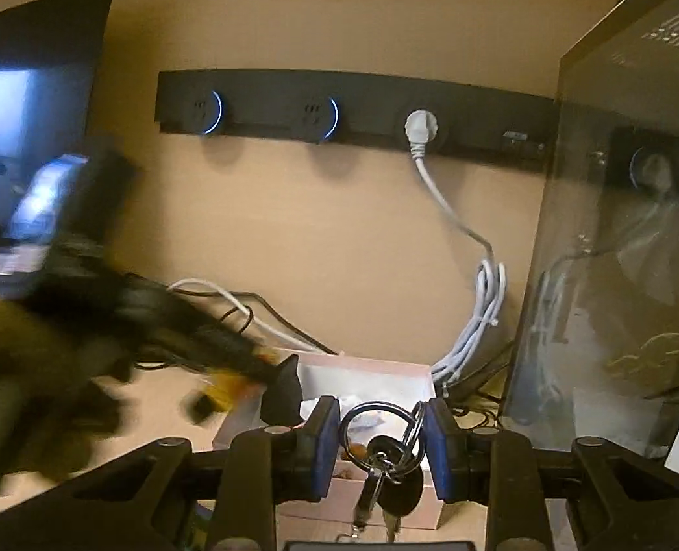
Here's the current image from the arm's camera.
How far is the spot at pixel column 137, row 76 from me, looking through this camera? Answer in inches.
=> 24.2 inches
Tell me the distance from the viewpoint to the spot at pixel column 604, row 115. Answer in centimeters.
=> 30.0 centimeters
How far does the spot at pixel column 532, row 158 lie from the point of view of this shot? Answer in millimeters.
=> 507 millimeters
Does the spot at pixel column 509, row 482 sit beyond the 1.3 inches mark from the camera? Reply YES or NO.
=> YES
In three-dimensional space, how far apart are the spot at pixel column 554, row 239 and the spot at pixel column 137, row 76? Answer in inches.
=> 23.0 inches
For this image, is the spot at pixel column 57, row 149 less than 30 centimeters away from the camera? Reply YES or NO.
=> NO
